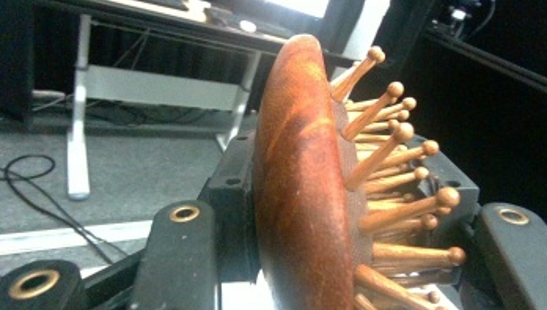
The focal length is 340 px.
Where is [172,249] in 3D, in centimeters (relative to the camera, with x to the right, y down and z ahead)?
(-1.9, 1.8, 6.6)

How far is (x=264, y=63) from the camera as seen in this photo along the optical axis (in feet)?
7.19

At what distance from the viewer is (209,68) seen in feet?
6.24

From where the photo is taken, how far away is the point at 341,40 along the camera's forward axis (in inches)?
90.79

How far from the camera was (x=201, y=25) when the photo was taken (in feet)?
3.59

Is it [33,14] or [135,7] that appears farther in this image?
[33,14]

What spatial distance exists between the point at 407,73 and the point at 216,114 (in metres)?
1.30

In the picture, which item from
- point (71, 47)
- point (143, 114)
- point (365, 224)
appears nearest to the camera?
point (365, 224)

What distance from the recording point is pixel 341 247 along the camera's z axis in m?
0.06

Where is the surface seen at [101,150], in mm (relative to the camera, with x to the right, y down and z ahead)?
(-795, -22, 1633)

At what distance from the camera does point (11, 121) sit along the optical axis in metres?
1.61

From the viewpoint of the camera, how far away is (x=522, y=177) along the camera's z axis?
104.0cm

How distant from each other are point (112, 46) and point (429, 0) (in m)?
1.35

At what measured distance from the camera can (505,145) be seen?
1083mm

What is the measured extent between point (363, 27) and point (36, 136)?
6.460 ft

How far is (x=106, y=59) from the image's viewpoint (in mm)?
1597

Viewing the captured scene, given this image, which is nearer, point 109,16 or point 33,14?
point 109,16

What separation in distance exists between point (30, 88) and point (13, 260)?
676mm

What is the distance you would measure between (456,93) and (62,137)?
5.619 feet

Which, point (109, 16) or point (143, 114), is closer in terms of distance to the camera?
point (109, 16)

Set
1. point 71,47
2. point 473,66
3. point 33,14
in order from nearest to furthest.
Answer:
point 473,66, point 33,14, point 71,47

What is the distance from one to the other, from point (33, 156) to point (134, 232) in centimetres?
58.6

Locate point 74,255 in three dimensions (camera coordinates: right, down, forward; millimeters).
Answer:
(-645, 328, 1157)
